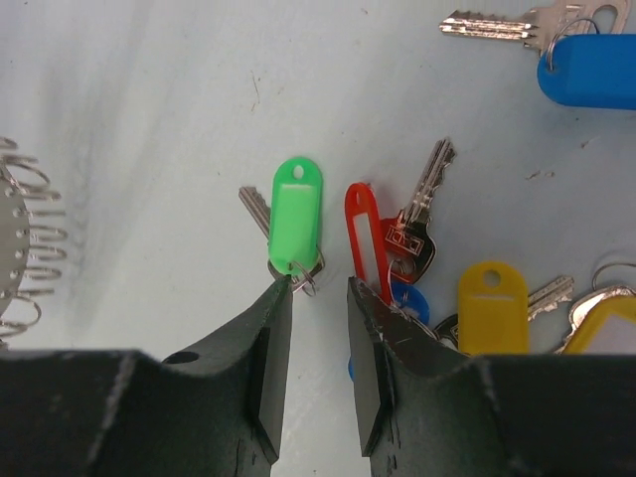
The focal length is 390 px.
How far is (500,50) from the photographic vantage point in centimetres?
12.8

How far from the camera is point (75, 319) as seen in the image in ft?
0.792

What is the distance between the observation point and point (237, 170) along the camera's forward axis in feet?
0.587

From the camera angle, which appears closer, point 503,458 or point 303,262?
point 503,458

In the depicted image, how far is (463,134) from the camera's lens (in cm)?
13.5

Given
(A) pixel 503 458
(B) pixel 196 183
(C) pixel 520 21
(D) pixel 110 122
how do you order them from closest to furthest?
1. (A) pixel 503 458
2. (C) pixel 520 21
3. (B) pixel 196 183
4. (D) pixel 110 122

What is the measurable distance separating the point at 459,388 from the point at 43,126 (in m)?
0.291

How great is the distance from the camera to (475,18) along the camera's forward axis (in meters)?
0.130

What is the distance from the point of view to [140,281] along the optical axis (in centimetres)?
21.3

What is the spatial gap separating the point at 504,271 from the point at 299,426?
0.111 meters

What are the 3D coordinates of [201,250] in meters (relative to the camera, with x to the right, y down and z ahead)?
(-0.060, 0.005, 0.192)

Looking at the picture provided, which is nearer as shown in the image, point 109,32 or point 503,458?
point 503,458

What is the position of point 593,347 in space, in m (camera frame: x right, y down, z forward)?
(0.082, 0.032, 0.117)

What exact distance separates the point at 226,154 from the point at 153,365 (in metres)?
0.155

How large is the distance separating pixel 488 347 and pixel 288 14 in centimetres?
15.1

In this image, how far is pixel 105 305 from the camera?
227mm

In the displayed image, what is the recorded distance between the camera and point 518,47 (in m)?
0.126

